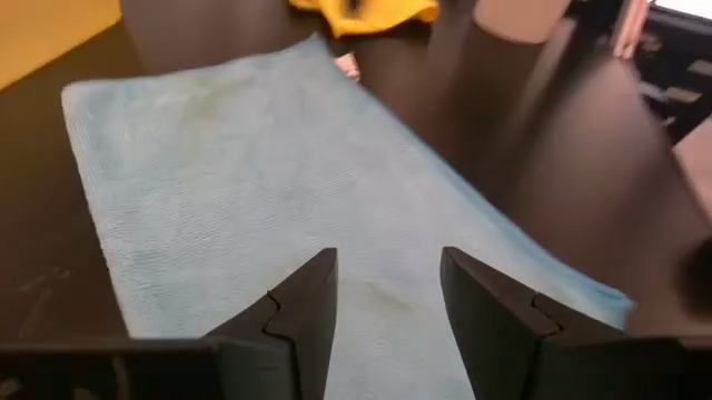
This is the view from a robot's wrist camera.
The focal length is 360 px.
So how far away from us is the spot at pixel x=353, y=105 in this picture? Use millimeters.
291mm
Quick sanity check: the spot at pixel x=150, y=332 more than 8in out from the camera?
no
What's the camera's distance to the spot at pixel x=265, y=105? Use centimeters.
27.2cm
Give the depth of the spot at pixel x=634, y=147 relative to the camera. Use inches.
12.4in
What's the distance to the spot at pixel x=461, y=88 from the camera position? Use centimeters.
33.4cm
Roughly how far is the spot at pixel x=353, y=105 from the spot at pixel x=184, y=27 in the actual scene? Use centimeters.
17.8cm
